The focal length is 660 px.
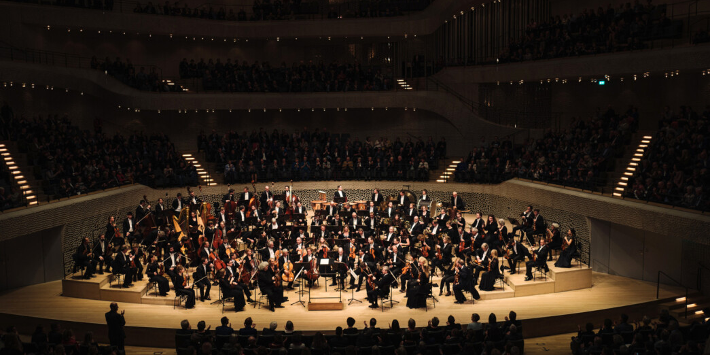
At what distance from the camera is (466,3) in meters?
31.3

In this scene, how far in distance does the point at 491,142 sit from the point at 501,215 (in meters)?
4.54

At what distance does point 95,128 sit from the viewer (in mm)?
28874

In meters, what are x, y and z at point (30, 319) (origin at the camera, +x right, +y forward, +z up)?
(-8.16, 16.38, -3.57)

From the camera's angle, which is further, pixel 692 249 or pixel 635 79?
pixel 635 79

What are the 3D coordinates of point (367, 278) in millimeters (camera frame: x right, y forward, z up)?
(347, 17849, -2735)

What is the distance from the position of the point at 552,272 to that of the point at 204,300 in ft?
33.5

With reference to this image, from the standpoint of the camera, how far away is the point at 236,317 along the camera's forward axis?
17.1 metres

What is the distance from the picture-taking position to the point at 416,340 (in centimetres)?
1387

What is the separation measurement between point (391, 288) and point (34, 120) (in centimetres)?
1512

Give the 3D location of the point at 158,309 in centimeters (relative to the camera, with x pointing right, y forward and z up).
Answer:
(-537, 1787, -359)

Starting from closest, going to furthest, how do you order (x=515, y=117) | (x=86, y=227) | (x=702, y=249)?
(x=702, y=249)
(x=86, y=227)
(x=515, y=117)

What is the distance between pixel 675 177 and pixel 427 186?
11.0 meters

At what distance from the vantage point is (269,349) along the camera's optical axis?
13390mm

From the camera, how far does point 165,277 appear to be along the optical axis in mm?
18560

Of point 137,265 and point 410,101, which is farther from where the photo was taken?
point 410,101

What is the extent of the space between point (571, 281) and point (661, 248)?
10.1 feet

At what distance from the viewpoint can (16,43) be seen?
2774cm

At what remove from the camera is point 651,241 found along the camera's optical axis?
20.5 m

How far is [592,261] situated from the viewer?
72.1 ft

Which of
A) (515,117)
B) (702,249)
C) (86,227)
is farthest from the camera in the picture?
(515,117)

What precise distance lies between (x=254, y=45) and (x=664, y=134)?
22.3m

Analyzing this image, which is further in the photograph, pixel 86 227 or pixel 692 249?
pixel 86 227
